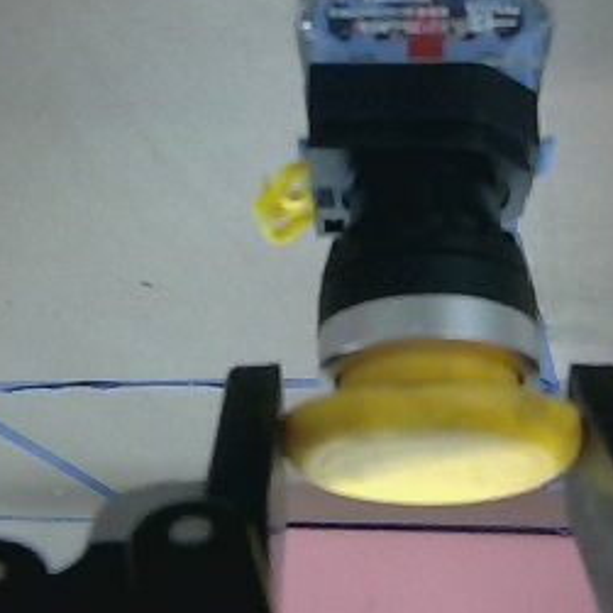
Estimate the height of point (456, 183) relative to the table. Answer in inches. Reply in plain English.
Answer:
It's 1.9 inches up.
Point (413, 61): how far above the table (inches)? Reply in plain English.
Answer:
Its height is 1.1 inches.
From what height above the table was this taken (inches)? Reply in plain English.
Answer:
The camera is at 5.1 inches.
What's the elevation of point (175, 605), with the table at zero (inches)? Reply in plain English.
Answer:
It's 4.4 inches up.
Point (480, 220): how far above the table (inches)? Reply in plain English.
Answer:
It's 2.1 inches up.
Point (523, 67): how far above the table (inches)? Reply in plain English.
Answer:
Its height is 1.0 inches.
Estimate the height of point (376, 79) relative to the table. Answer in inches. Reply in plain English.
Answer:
It's 1.2 inches up.
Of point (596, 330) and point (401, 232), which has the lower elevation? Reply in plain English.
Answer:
It's point (596, 330).
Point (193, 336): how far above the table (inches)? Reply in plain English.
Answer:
Its height is 0.0 inches.
